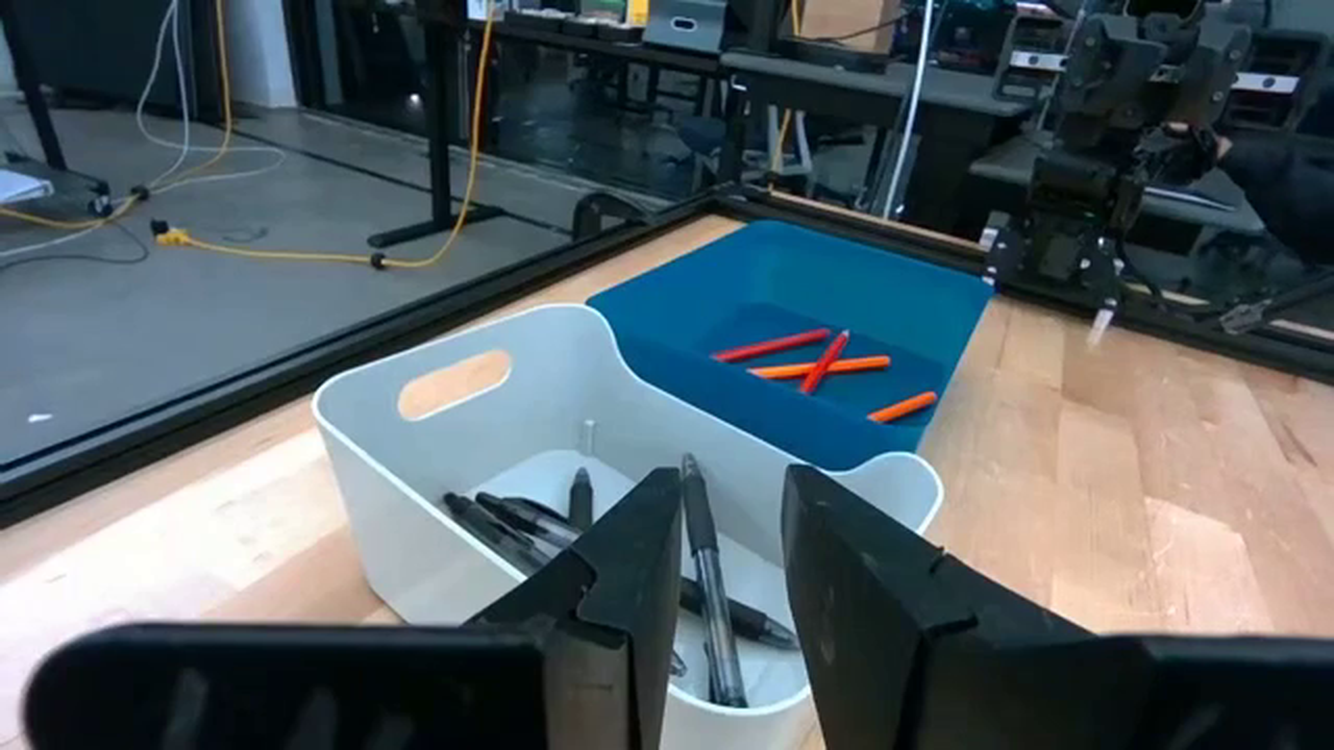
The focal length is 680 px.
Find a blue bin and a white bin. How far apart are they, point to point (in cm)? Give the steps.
Blue bin: at (780, 280), depth ≈ 56.0 cm
White bin: at (572, 415), depth ≈ 33.4 cm
Difference across the image ≈ 17.2 cm
Depth difference = 56.0 − 33.4 = 22.6 cm
Distance = √(difference across the image² + depth difference²) = √(17.2² + 22.6²) = 28.4 cm
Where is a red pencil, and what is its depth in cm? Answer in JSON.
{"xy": [841, 342], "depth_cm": 48.6}
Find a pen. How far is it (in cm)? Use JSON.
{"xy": [724, 665], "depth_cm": 24.4}
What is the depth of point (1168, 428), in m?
0.470
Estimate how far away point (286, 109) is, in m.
4.572
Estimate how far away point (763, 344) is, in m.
0.487
